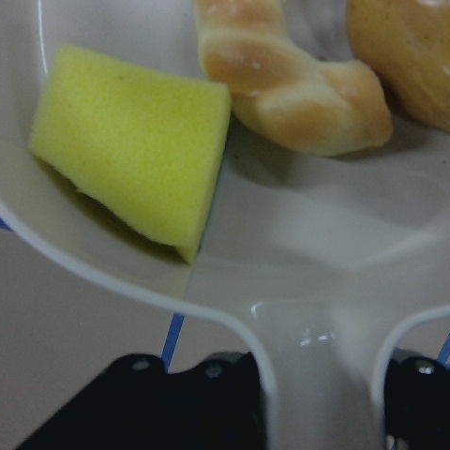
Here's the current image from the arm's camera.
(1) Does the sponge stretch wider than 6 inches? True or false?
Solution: False.
